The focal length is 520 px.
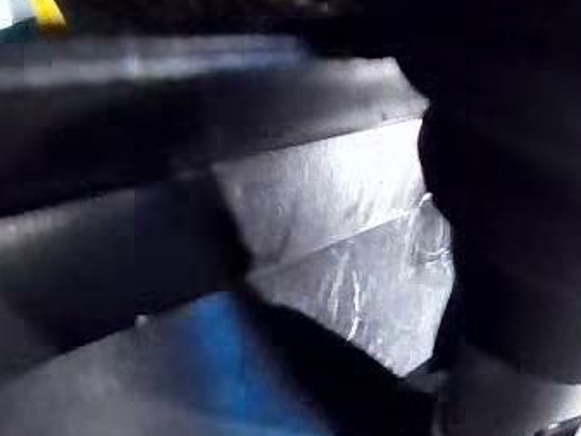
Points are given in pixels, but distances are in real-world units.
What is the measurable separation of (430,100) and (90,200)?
0.254 ft

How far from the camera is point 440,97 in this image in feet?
0.199

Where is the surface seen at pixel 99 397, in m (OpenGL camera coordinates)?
(-0.040, -0.038, -0.114)

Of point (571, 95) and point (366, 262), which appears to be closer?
point (571, 95)

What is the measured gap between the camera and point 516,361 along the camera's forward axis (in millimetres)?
61

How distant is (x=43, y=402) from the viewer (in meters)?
0.110

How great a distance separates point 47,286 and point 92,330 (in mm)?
12

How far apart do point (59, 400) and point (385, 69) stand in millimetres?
92

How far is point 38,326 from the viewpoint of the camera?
0.109 meters

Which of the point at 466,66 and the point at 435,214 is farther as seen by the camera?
the point at 435,214

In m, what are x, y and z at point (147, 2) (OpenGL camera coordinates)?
(-0.023, 0.035, -0.097)

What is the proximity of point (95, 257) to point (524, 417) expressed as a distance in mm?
88

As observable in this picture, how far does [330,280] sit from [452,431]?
0.048m

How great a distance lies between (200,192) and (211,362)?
0.039 metres

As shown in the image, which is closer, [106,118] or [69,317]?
[106,118]

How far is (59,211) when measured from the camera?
11.3 centimetres

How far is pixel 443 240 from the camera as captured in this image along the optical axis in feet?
0.327

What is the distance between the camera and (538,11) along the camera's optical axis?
0.063 meters

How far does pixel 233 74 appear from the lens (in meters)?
0.102

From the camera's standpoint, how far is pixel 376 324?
4.53 inches

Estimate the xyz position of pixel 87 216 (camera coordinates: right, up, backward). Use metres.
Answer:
(-0.040, 0.000, -0.114)
